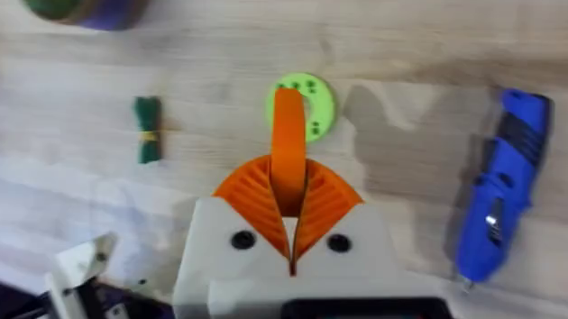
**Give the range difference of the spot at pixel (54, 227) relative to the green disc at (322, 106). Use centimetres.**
21.1

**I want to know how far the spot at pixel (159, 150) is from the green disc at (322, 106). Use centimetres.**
26.8

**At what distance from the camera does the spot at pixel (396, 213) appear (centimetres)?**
40.9

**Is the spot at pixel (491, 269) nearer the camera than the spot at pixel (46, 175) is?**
yes

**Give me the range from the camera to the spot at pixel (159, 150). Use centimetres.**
51.0

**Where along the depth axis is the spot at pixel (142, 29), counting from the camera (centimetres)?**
48.9

